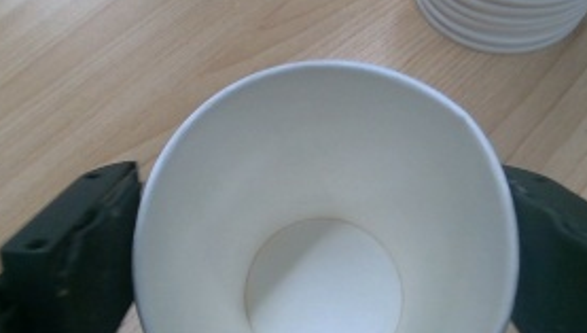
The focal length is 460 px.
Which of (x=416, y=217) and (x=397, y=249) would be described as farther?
(x=397, y=249)

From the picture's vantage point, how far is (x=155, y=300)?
3.15 inches

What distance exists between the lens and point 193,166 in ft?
0.303

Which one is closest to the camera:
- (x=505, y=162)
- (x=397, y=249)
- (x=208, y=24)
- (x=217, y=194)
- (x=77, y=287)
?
(x=77, y=287)

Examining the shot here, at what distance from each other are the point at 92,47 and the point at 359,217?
145 mm

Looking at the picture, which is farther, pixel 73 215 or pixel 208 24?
pixel 208 24

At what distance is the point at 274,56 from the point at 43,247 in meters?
0.149

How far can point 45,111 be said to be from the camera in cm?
19.7

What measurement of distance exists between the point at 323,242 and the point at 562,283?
9.5 centimetres

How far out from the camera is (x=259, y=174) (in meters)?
0.118

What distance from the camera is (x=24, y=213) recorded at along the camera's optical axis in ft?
0.583

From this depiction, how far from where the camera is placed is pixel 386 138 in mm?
101

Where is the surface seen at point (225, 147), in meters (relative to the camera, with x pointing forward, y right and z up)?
(0.098, -0.014, 0.004)

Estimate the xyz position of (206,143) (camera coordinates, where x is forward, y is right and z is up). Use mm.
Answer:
(93, -17, 5)

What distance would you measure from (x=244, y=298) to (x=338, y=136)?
0.077 metres

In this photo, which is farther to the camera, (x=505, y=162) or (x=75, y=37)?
(x=75, y=37)

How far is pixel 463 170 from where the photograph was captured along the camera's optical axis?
0.088 metres

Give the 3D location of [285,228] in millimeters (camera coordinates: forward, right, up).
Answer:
(165, -3, -22)

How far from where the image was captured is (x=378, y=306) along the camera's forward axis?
0.504ft

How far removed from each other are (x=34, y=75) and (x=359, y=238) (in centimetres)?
16.1

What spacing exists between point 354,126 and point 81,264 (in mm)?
61

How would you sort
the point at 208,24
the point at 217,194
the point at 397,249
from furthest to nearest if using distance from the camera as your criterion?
the point at 208,24, the point at 397,249, the point at 217,194

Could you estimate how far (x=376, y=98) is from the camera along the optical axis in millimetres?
93
